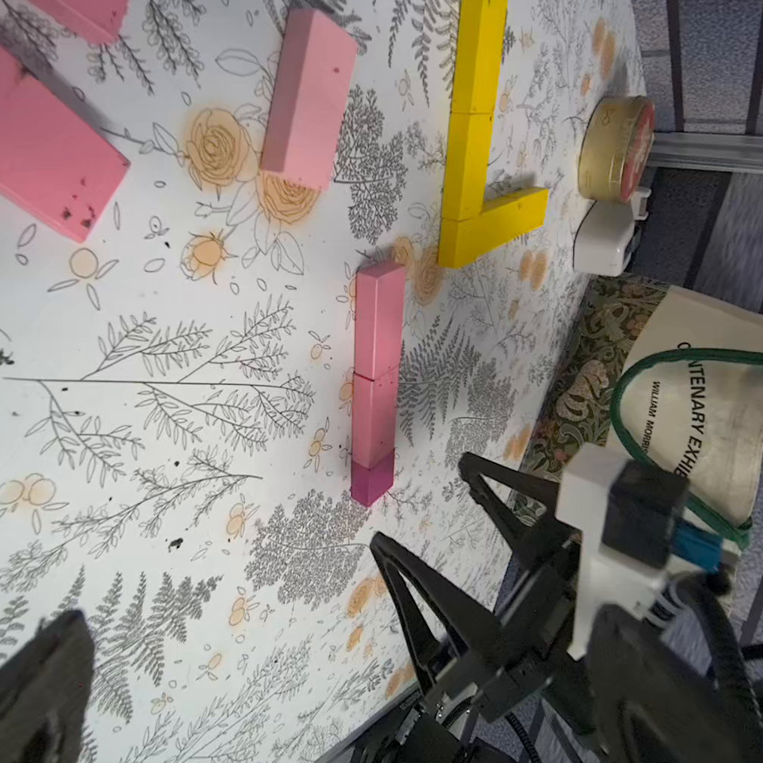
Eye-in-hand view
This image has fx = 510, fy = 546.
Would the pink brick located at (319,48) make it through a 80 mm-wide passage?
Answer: yes
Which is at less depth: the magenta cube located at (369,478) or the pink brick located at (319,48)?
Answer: The pink brick is nearer.
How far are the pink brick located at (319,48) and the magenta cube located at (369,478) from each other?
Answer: Best guess: 231 mm.
